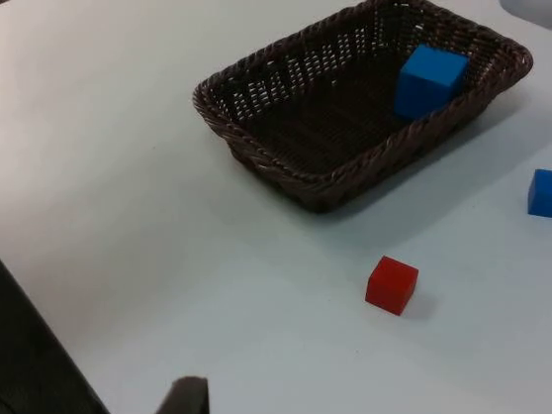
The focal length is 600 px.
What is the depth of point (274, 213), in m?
0.548
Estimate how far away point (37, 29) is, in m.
0.805
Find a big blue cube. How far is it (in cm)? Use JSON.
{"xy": [430, 81], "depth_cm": 56.5}
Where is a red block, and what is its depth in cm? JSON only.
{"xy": [392, 285], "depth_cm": 44.6}
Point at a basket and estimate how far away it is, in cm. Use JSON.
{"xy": [305, 183], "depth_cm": 48.2}
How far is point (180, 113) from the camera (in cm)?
66.1
